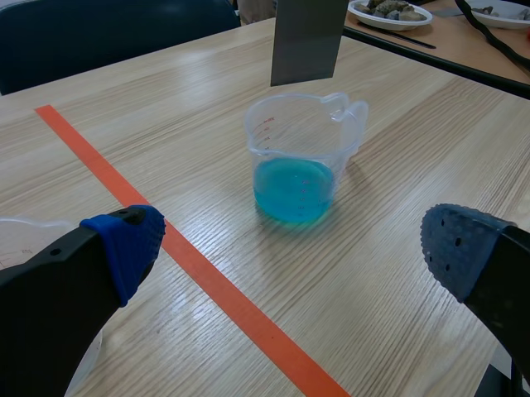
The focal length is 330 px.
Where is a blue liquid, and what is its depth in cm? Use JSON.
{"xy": [293, 188], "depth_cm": 27.0}
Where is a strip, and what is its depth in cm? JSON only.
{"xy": [299, 367], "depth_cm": 21.2}
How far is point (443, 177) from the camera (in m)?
0.353
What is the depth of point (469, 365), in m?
0.217
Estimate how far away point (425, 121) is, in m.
0.433
